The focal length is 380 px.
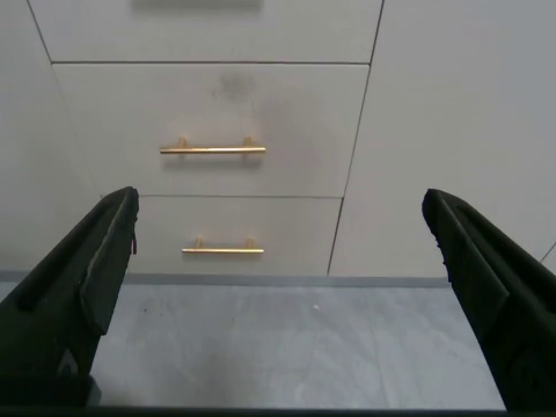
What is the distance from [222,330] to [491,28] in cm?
64.6

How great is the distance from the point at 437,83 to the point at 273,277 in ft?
1.645

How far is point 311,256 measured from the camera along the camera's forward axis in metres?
0.767

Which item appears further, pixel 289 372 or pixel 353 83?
pixel 289 372

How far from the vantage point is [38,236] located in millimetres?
719

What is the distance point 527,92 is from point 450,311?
46.2cm

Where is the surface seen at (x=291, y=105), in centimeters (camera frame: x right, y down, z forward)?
(1.7, -14.1, 52.1)

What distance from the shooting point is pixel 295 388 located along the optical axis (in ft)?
2.206

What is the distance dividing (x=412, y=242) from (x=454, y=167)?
0.187 meters

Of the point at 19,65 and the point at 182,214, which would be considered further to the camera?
the point at 182,214

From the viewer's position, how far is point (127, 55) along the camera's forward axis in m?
0.461

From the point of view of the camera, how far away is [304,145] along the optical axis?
56.8 cm

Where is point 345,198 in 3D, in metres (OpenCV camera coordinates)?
(0.114, -0.017, 0.650)

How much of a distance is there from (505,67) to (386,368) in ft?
1.723

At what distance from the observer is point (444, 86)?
19.90 inches

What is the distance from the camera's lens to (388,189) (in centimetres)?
63.7

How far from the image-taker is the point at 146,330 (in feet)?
2.420

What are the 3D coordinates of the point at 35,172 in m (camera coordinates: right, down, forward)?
(-0.400, -0.060, 0.597)

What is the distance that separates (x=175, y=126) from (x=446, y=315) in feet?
2.118

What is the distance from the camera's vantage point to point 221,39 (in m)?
0.453

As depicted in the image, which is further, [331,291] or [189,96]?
[331,291]
